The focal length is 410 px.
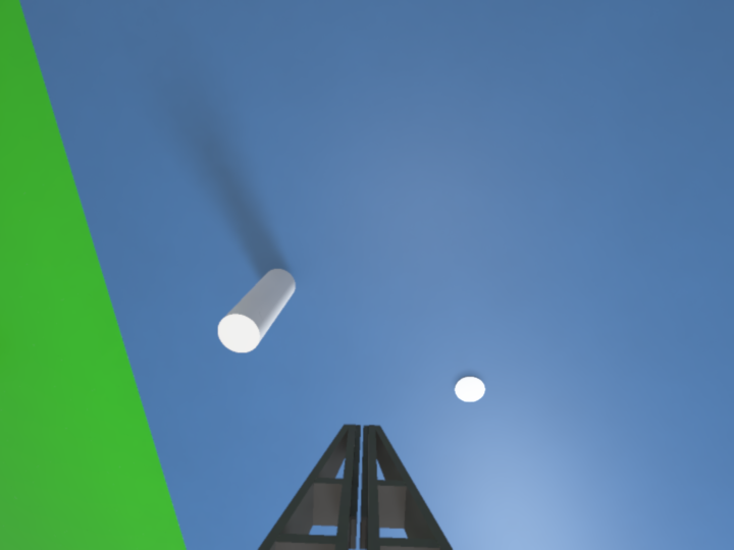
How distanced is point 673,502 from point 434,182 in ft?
1.156

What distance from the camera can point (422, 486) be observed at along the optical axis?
0.380 m

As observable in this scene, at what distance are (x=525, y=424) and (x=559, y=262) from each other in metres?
0.144

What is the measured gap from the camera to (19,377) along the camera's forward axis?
1.519 m

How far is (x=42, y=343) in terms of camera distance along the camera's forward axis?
4.787 feet

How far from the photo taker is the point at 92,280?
53.35 inches

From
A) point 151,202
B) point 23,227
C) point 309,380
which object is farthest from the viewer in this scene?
point 23,227

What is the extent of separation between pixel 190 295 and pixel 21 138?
1.311 metres

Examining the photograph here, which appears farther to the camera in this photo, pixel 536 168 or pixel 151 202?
pixel 151 202

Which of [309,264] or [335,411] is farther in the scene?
[335,411]

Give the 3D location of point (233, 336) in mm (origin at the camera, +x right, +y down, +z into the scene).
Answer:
(-80, 37, 247)

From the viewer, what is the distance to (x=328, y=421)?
0.365 m

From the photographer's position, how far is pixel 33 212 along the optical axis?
1.292m

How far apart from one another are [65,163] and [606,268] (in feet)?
4.787

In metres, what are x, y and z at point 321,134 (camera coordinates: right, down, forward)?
(-0.031, -0.097, 0.284)

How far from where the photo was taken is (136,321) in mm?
348

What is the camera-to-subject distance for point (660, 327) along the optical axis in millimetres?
308

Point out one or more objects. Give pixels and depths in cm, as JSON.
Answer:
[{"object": "cylinder", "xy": [256, 312], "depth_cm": 25.1}, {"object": "coin", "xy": [469, 388], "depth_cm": 33.8}]
